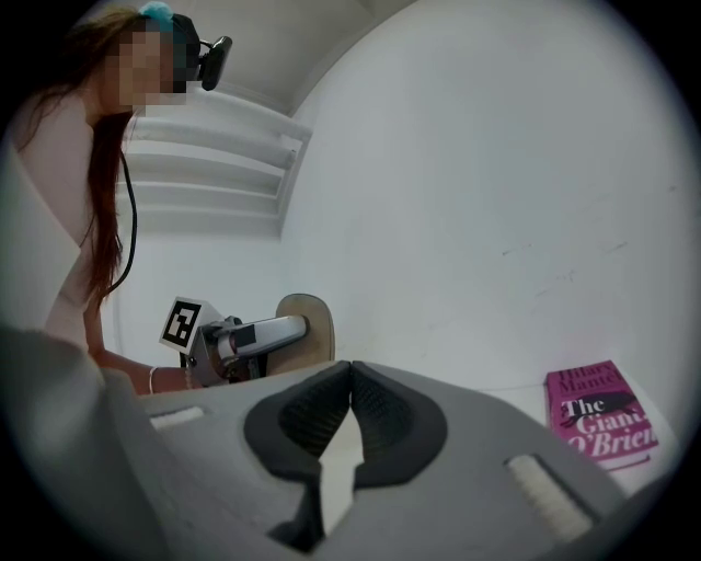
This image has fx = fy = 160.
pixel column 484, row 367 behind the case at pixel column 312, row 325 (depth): 10.8 centimetres
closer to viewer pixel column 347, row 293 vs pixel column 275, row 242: Pixel column 347, row 293
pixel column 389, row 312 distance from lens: 50.1 centimetres
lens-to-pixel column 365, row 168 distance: 54.8 centimetres
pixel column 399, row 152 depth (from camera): 44.7 centimetres
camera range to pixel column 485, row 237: 31.4 centimetres
